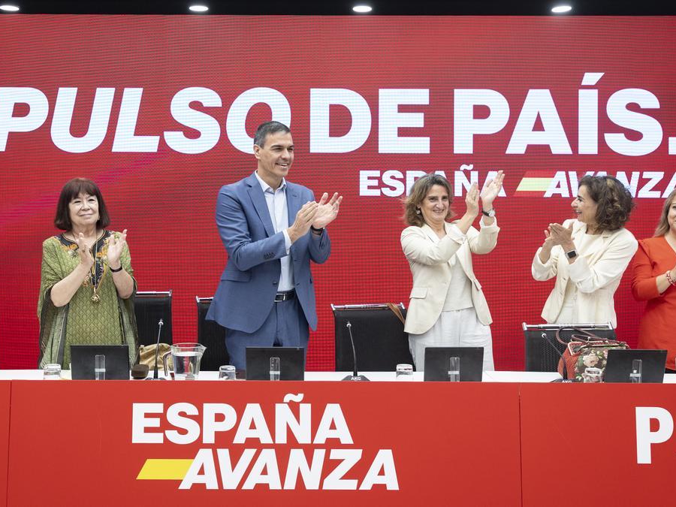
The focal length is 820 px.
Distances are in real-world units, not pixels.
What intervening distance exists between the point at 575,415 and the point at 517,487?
0.25 meters

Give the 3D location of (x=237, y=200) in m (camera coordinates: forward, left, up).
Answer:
(3.32, 0.41, 0.21)

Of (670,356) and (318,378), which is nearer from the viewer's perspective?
(318,378)

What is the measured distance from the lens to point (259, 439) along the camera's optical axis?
2192 millimetres

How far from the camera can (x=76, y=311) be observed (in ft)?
10.6

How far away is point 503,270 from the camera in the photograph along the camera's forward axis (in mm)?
5083

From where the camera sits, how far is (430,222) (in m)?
3.70

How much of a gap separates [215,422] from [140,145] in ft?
10.1

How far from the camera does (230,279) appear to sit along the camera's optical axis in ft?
10.8

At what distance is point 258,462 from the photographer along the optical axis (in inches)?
85.8

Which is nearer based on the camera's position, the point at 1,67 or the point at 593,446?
the point at 593,446

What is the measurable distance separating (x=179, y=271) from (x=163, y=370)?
2216mm

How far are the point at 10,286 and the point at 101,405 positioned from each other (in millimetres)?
3089

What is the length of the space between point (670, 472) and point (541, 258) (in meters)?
1.76

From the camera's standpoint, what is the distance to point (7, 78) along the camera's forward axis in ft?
16.0

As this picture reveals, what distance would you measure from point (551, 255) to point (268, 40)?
2196 millimetres

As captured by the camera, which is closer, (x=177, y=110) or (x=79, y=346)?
(x=79, y=346)

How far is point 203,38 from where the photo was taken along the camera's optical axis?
4.97 m

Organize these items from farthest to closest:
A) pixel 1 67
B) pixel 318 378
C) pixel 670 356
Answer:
pixel 1 67 > pixel 670 356 > pixel 318 378

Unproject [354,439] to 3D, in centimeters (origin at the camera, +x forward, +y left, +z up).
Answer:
(220, -4, -50)

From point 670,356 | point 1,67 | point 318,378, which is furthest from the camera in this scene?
point 1,67

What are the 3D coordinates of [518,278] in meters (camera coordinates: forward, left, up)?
(5.09, -1.11, -0.15)

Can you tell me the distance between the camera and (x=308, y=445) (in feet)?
7.20
